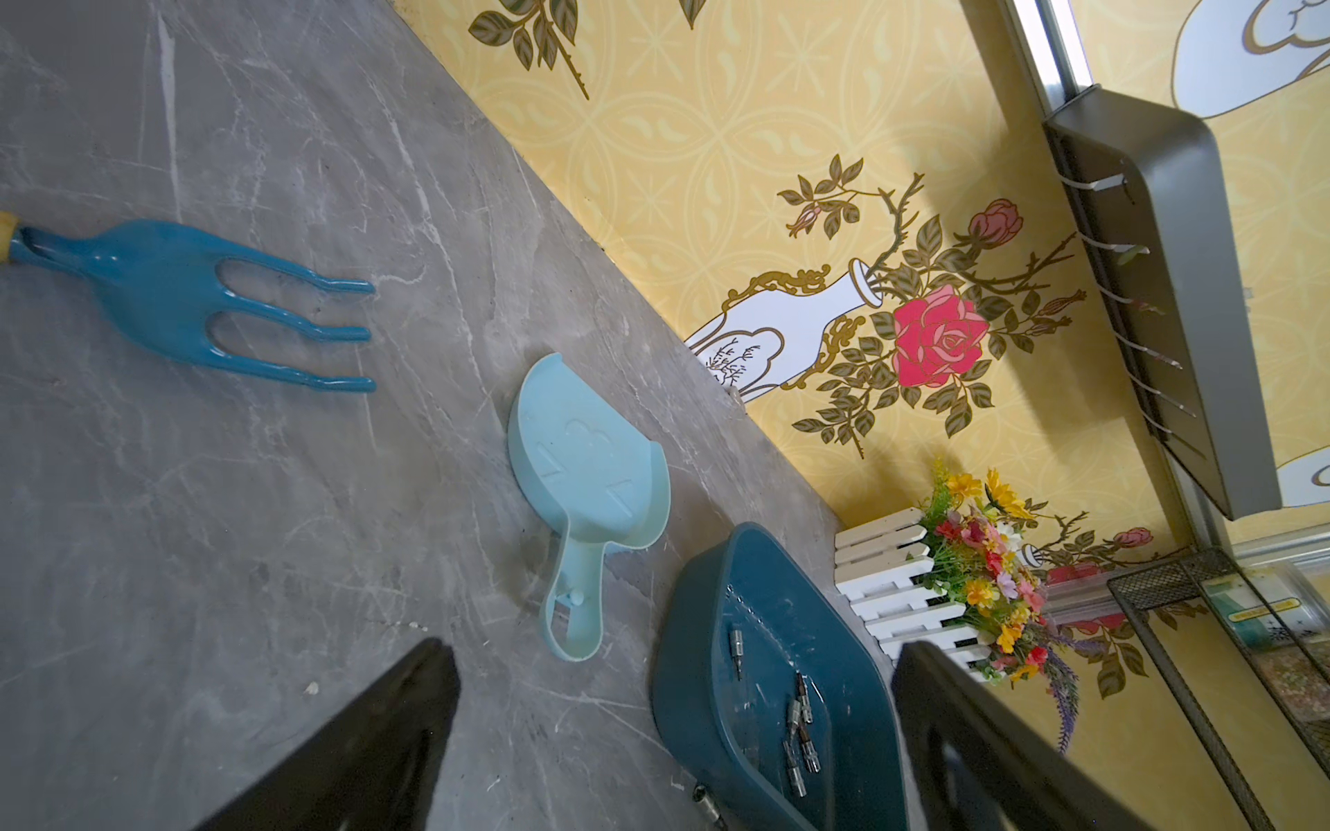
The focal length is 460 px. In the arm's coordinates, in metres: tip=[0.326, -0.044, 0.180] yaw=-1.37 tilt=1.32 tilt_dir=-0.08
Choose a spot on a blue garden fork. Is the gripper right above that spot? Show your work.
Blue garden fork: at (149, 264)
Spot straight below the gripper: (343, 752)
Error right in the image ≈ -0.146 m
Error up in the image ≈ 0.145 m
Image right, in the arm's axes = (cos(yaw), sin(yaw)) = (cos(-1.37), sin(-1.37)) = (0.199, -0.980)
Image up, in the arm's axes = (-sin(yaw), cos(yaw)) = (0.980, 0.199)
Move = error right * image right + error up * image up = -0.146 * (0.199, -0.980) + 0.145 * (0.980, 0.199) = (0.113, 0.172) m
Target = tip + move = (0.326, -0.044) + (0.113, 0.172) = (0.439, 0.128) m
Length of the move = sqrt(0.113^2 + 0.172^2) = 0.206 m
Lined up (within 0.02 m)? 0.206 >= 0.02, so no
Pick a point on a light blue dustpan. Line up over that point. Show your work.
Light blue dustpan: at (593, 474)
Spot straight below the gripper: (343, 752)
Error right in the image ≈ 0.102 m
Error up in the image ≈ 0.171 m
Image right, in the arm's axes = (cos(yaw), sin(yaw)) = (cos(-1.37), sin(-1.37)) = (0.199, -0.980)
Image up, in the arm's axes = (-sin(yaw), cos(yaw)) = (0.980, 0.199)
Move = error right * image right + error up * image up = 0.102 * (0.199, -0.980) + 0.171 * (0.980, 0.199) = (0.188, -0.066) m
Target = tip + move = (0.326, -0.044) + (0.188, -0.066) = (0.514, -0.110) m
Length of the move = sqrt(0.188^2 + (-0.066)^2) = 0.199 m
Lined up before moving (within 0.02 m)? 0.199 >= 0.02, so no
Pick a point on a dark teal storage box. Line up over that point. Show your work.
Dark teal storage box: at (759, 581)
Spot straight below the gripper: (343, 752)
Error right in the image ≈ 0.272 m
Error up in the image ≈ 0.137 m
Image right, in the arm's axes = (cos(yaw), sin(yaw)) = (cos(-1.37), sin(-1.37)) = (0.199, -0.980)
Image up, in the arm's axes = (-sin(yaw), cos(yaw)) = (0.980, 0.199)
Move = error right * image right + error up * image up = 0.272 * (0.199, -0.980) + 0.137 * (0.980, 0.199) = (0.188, -0.239) m
Target = tip + move = (0.326, -0.044) + (0.188, -0.239) = (0.514, -0.283) m
Length of the move = sqrt(0.188^2 + (-0.239)^2) = 0.304 m
Lined up before moving (within 0.02 m)? 0.304 >= 0.02, so no
